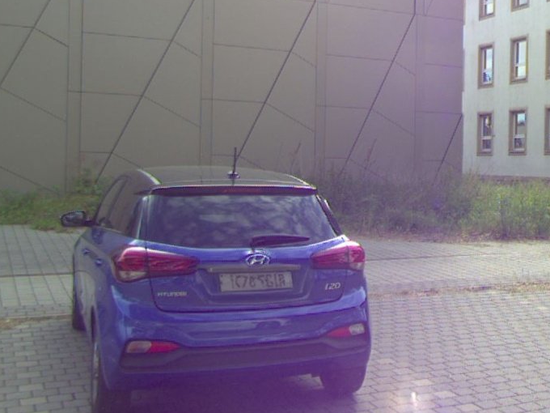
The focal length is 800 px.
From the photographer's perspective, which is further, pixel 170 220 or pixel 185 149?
pixel 185 149

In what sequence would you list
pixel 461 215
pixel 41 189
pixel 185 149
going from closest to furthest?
pixel 461 215 → pixel 41 189 → pixel 185 149

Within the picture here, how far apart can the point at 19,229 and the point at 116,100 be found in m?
4.76

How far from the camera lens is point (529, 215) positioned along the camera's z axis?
1510 cm

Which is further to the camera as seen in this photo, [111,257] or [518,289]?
[518,289]

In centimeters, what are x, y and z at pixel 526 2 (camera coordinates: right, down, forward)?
(1203, -948, 3665)

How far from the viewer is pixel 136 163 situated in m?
18.3

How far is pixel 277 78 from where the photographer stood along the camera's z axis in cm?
1914

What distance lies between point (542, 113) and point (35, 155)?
25.0 metres

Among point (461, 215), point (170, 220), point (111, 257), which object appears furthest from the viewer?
point (461, 215)

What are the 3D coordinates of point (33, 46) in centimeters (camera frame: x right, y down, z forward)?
(-479, -317, 1750)

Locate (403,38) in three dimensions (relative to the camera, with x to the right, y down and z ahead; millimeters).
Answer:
(3272, -4128, 20096)

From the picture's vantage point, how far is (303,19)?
760 inches

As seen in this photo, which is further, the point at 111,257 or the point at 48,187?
the point at 48,187

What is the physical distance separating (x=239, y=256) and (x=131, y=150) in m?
13.7

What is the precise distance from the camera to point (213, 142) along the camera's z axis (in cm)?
1881

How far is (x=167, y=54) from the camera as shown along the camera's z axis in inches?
722

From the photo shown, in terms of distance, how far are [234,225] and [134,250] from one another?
22.6 inches

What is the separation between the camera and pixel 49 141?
17722 mm

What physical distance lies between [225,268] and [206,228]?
384 millimetres

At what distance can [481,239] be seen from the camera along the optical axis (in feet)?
44.3

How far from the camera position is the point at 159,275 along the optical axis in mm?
4755

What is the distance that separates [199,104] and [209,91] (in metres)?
0.37
